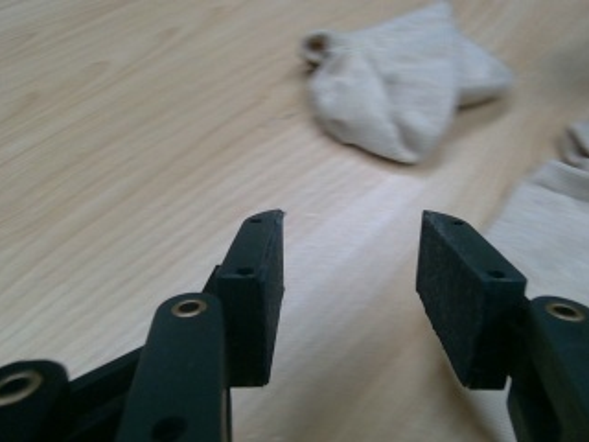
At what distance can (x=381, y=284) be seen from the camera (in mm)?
153

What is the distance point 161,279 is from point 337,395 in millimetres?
81

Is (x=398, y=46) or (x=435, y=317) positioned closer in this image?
(x=435, y=317)

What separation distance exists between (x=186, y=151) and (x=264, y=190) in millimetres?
47

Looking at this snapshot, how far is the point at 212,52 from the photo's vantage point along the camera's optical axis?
0.803ft

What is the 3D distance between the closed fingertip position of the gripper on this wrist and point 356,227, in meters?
0.06

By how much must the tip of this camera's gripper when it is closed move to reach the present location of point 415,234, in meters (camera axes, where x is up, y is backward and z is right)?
(0.002, -0.051, 0.035)

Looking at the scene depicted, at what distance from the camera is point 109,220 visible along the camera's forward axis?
7.04 inches

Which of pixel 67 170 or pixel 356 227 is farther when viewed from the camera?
pixel 67 170

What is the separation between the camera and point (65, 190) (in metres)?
0.19

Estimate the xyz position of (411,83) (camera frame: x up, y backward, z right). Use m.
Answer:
(0.064, -0.185, 0.055)

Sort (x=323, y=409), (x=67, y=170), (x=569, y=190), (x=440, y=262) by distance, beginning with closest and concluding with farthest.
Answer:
1. (x=440, y=262)
2. (x=323, y=409)
3. (x=569, y=190)
4. (x=67, y=170)

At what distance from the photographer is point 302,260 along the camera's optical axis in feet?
0.53

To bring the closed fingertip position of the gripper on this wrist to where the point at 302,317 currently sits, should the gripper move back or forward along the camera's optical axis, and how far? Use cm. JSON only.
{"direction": "forward", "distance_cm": 3.5}

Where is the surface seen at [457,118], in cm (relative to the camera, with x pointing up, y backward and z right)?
(5.2, -19.9, 8.3)

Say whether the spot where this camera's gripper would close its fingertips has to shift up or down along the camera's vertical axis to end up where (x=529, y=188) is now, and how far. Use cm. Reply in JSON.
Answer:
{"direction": "up", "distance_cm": 2.2}

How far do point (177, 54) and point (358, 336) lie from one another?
0.652ft

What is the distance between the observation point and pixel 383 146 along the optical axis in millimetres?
182

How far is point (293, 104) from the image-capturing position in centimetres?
21.3

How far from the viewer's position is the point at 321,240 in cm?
16.6

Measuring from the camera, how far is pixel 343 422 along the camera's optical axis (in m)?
0.13

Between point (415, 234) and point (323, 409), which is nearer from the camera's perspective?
point (323, 409)

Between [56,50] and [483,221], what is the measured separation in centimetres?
26.8

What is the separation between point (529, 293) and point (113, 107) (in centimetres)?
22.0

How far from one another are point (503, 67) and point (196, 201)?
17.1 cm

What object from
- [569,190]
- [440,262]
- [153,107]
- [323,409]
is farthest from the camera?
[153,107]

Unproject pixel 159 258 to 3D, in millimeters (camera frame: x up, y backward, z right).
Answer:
(-16, -166, -55)
